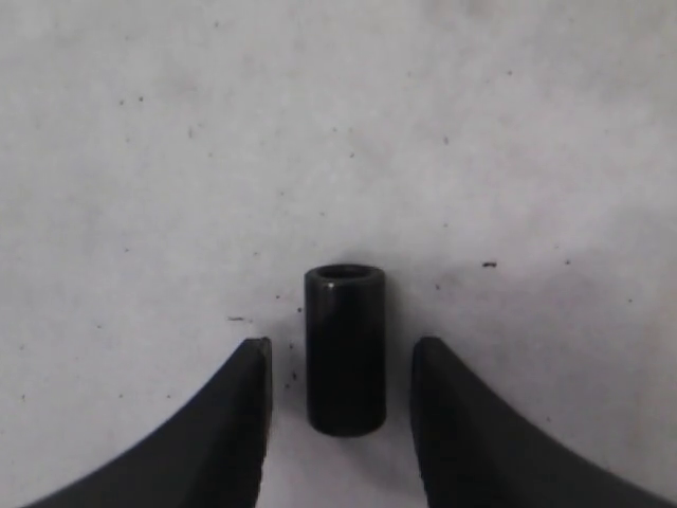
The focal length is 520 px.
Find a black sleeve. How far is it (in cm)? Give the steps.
Position in the image: (346, 350)
Endpoints: (345, 264), (345, 437)
Size in pixels = 437 − 264 = 173 px
True size ≈ 3.7 cm
Distance = focal length × true size / size in pixels = 520 × 3.7 / 173 = 11.1 cm
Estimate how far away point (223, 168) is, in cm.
12.0
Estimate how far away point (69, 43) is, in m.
0.123
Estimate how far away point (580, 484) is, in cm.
6.8
